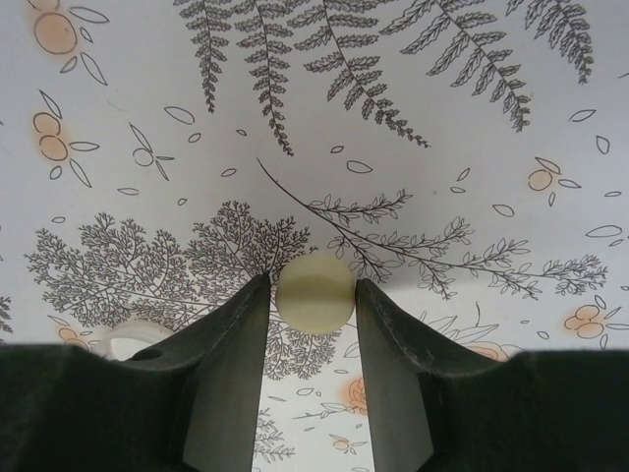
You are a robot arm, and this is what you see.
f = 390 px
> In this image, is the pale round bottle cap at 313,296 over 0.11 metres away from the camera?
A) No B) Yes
B
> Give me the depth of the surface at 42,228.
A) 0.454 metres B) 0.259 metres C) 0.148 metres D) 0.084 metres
C
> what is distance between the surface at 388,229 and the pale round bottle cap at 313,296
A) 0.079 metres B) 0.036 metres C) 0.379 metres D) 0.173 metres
B
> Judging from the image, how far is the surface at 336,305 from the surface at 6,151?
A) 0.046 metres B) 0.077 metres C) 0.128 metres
C
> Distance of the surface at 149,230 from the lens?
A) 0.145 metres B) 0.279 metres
A
